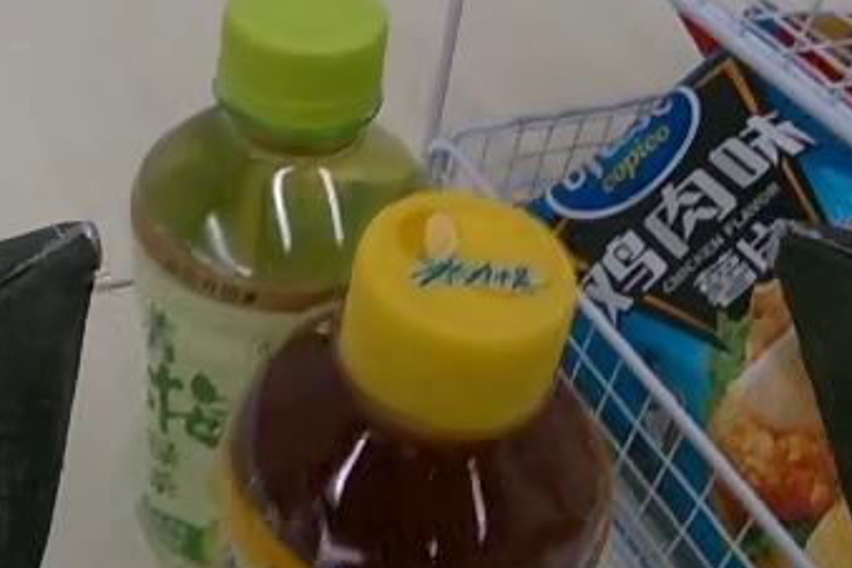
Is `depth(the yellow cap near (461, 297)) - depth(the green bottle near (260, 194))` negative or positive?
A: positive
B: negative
B
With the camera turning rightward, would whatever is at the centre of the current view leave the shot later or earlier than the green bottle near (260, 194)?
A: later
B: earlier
A
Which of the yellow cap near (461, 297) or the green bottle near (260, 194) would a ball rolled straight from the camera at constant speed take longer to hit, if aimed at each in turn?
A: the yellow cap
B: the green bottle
B
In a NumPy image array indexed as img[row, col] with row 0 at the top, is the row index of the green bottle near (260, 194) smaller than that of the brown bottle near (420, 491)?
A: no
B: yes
B
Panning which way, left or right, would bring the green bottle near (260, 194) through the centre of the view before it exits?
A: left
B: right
A
